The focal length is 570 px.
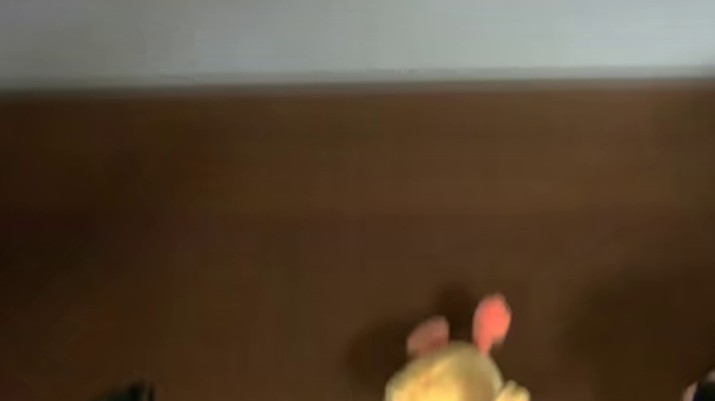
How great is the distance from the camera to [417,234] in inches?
18.34

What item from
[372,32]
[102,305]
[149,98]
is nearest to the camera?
[102,305]

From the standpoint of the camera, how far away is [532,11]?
477mm

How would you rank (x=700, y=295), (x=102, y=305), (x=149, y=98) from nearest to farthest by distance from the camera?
(x=700, y=295) < (x=102, y=305) < (x=149, y=98)

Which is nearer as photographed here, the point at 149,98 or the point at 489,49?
the point at 489,49

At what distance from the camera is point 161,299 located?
0.473 metres

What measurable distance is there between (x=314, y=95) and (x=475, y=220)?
0.208 m

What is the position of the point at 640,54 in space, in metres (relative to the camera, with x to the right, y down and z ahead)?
(0.265, -0.137, 0.503)

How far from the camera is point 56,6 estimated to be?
1.746ft

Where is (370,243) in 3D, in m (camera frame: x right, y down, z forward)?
(0.012, 0.035, 0.469)

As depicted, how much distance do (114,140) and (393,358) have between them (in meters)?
0.347

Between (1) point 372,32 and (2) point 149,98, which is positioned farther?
(2) point 149,98

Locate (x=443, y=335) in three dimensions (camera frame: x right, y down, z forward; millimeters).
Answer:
(63, 97, 402)

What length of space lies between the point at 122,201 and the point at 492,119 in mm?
341

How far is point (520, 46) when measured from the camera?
51.3 cm

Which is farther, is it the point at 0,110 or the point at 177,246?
the point at 0,110

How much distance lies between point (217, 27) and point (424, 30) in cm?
18.8

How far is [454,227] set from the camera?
0.463 metres

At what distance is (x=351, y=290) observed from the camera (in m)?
0.450

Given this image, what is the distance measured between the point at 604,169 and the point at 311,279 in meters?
0.265

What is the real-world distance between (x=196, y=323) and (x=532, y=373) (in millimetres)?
260

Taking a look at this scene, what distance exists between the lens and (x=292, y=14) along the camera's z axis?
1.681 ft

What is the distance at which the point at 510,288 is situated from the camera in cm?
42.8
